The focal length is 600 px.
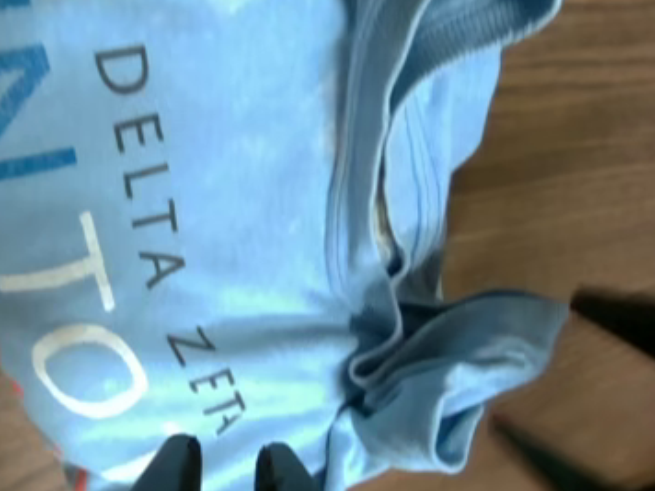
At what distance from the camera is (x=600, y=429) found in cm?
42.8

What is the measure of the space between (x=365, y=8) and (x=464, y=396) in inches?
5.15

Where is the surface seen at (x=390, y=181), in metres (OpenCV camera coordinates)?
(0.020, -0.021, 0.205)

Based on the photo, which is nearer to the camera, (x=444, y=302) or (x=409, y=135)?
(x=409, y=135)

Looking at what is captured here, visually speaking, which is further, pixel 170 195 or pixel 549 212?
pixel 549 212

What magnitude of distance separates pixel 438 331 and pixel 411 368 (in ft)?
0.053

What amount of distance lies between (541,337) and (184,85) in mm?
141

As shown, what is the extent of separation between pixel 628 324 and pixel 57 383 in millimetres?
203

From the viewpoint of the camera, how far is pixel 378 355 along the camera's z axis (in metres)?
0.224

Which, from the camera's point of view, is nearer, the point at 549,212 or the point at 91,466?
the point at 91,466

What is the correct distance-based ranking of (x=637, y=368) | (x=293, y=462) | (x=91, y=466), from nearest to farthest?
(x=293, y=462) < (x=91, y=466) < (x=637, y=368)

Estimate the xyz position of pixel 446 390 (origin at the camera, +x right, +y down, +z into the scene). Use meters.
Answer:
(0.038, 0.048, 0.204)

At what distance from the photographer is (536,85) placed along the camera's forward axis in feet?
0.868

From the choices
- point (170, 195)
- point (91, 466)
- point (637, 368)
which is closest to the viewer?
point (170, 195)

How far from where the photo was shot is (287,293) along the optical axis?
8.16 inches

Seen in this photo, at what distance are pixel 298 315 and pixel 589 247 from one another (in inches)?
7.33

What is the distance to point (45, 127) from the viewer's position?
0.148 meters

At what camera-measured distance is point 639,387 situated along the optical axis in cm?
42.2

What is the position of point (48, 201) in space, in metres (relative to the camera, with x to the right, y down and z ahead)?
(-0.077, -0.012, 0.156)

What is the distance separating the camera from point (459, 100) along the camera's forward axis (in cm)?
20.8

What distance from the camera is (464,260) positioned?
0.968 ft

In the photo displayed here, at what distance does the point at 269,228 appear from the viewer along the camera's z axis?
0.195m

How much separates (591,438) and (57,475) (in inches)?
13.54
